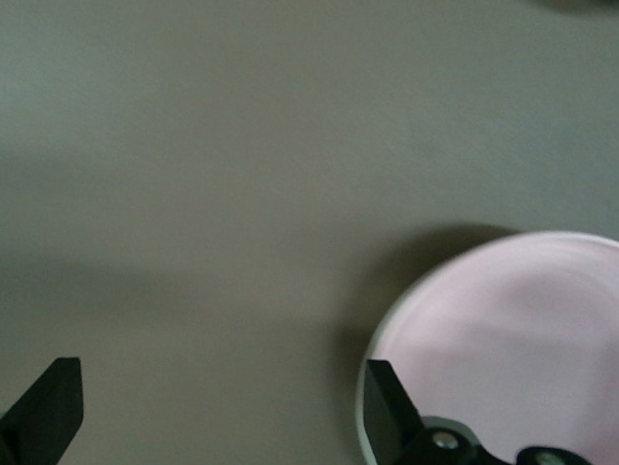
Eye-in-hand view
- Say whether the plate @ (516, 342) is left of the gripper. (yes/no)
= No.
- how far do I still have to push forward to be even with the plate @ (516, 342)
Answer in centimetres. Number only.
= 13.5
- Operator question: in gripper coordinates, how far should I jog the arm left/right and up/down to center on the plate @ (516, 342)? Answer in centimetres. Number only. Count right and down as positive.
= (17.7, 3.6)
